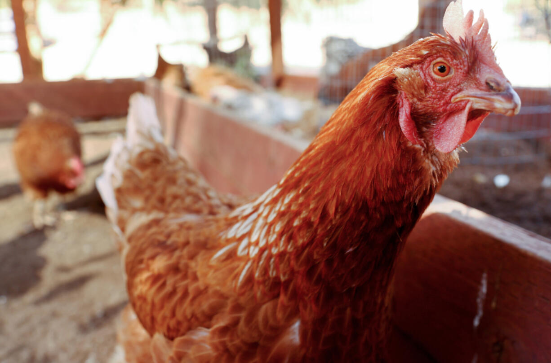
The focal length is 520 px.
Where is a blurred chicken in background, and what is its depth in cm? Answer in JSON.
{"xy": [47, 158], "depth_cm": 155.5}
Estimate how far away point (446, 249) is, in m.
0.654
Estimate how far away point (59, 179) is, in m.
1.555
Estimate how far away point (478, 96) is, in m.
0.520
